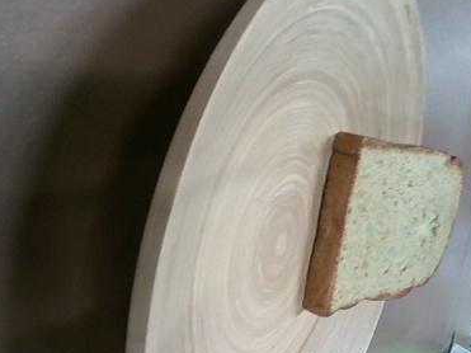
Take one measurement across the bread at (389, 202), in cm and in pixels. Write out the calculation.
Real size ≈ 10.6 cm
Opposite edges: (371, 298), (401, 145)
Size in the image = sqrt((401 - 371)^2 + (298 - 145)^2) = 156 px
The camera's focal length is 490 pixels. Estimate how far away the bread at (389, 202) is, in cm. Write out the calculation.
Distance from the camera = focal length * real size / size in the image = 490 * 10.6 / 156 = 33.3 cm
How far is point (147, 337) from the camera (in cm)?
14.8
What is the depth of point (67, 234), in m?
0.173
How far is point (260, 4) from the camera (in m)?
0.157
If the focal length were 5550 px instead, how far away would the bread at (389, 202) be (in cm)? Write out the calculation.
Distance from the camera = focal length * real size / size in the image = 5550 * 10.6 / 156 = 377.1 cm
